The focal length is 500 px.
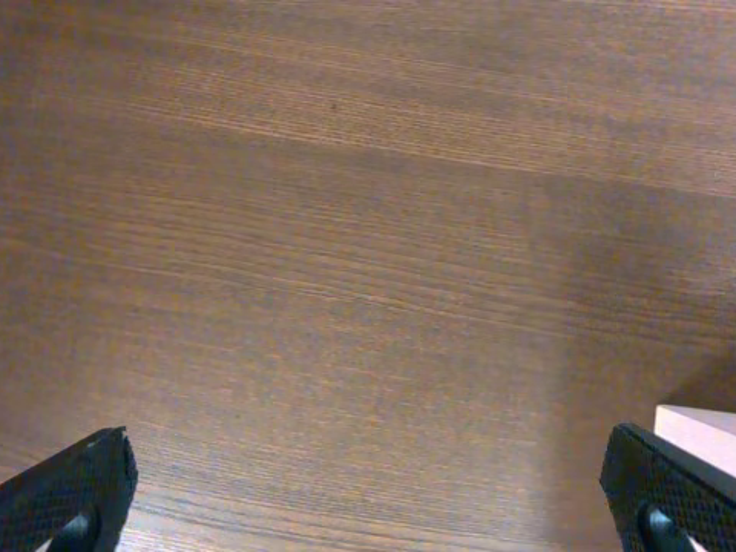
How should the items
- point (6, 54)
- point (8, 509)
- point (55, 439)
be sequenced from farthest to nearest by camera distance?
point (6, 54) > point (55, 439) > point (8, 509)

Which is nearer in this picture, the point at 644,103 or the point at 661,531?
the point at 661,531

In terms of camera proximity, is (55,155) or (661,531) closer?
(661,531)

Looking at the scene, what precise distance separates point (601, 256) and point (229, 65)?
29.3cm

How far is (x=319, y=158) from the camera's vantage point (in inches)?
13.73

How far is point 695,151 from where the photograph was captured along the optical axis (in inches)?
12.79

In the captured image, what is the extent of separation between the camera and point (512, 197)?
33.4cm

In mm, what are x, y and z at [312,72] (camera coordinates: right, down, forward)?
(-40, -144, 354)

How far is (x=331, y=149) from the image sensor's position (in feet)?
1.143

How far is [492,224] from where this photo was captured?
0.334 metres

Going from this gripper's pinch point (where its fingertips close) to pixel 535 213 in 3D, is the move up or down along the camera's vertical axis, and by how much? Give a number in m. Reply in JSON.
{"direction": "up", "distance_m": 0.075}

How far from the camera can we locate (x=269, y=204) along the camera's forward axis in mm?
350

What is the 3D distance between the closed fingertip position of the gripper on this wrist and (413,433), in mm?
245

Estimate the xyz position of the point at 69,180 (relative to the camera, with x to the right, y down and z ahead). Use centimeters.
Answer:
(-21.9, -7.0, 36.5)

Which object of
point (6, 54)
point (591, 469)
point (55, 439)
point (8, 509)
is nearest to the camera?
point (8, 509)

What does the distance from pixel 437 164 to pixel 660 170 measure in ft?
0.482

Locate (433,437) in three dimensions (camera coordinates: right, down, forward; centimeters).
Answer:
(4.3, 10.7, 32.7)

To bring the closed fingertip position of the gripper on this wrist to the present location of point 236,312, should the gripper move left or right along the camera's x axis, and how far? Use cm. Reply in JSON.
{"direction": "left", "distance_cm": 9.1}

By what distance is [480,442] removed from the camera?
324mm

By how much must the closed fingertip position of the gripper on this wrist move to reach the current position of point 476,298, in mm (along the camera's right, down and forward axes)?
(72, -19, 236)

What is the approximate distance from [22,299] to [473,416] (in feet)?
1.087

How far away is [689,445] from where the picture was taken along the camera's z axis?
0.891 feet

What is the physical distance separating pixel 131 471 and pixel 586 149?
0.328m

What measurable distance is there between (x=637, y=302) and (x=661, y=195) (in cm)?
7.3

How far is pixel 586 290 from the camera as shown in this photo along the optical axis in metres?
0.325

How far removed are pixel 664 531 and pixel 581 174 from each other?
0.289 m

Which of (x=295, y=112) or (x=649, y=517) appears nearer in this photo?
(x=649, y=517)
